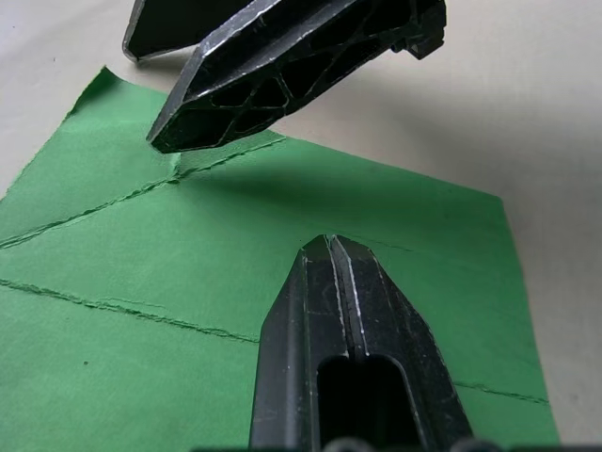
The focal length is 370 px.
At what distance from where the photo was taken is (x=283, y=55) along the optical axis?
8.1 centimetres

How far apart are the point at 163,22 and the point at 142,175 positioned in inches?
2.23

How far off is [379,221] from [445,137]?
0.167ft

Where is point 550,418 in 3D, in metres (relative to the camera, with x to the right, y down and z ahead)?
(0.057, 0.044, 0.084)

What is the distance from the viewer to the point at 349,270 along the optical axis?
0.070 metres

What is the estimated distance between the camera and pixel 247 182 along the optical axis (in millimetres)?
111

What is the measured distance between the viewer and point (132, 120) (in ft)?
0.388

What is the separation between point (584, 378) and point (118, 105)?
154 millimetres

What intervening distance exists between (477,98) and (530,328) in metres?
0.103

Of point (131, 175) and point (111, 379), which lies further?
point (131, 175)

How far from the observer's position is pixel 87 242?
0.302ft

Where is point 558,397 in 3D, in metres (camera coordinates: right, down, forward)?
(0.061, 0.041, 0.087)

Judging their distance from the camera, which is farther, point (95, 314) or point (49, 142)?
point (49, 142)

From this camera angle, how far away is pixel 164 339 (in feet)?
0.270

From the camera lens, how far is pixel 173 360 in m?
0.080

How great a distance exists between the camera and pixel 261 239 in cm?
10.2

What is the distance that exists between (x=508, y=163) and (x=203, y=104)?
0.364 feet

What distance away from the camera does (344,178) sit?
0.118m

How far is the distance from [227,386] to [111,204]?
0.189 feet

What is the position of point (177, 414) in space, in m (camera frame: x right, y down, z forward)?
(-0.025, 0.038, 0.074)
